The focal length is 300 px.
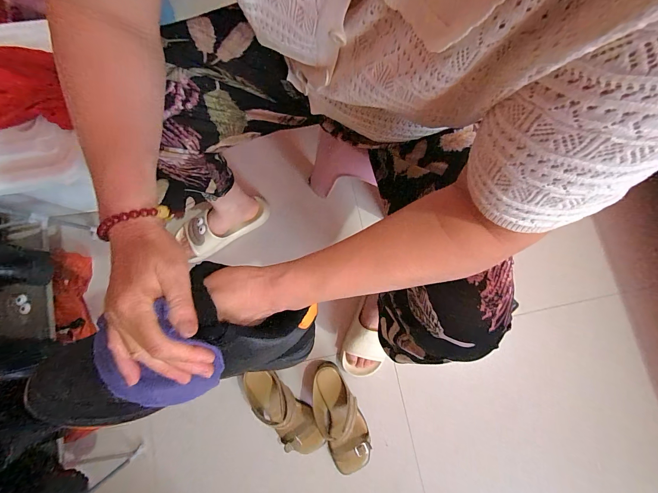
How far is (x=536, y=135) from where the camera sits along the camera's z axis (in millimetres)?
159

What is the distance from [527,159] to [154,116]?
0.33 meters

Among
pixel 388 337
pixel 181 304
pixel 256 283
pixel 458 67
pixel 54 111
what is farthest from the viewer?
pixel 54 111

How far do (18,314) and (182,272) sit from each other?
24.56 inches

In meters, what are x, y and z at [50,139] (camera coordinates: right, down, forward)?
(-0.506, -0.194, 0.538)

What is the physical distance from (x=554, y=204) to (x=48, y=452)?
2.502 feet

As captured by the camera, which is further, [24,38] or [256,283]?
[24,38]

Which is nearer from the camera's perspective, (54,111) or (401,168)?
(401,168)

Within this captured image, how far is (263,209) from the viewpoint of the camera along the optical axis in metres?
0.78

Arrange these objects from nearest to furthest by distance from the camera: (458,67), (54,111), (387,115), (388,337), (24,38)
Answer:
(458,67), (387,115), (388,337), (54,111), (24,38)

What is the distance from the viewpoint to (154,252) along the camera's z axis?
251 millimetres

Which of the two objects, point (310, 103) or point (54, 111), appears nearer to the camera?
point (310, 103)

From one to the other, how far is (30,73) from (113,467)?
2.709ft

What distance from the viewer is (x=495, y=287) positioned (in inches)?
11.00

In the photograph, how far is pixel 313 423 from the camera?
2.253 feet

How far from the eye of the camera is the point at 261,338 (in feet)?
0.94

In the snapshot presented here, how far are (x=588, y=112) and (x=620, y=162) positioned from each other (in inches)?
1.38

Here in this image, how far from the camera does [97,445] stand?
0.70 meters

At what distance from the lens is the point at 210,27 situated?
35.6 cm

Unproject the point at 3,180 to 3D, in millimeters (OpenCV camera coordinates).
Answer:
(-565, -114, 514)

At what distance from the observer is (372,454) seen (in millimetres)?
701

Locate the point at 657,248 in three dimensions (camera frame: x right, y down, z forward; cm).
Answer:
(80.5, 0.5, 74.5)

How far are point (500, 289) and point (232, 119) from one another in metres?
0.38
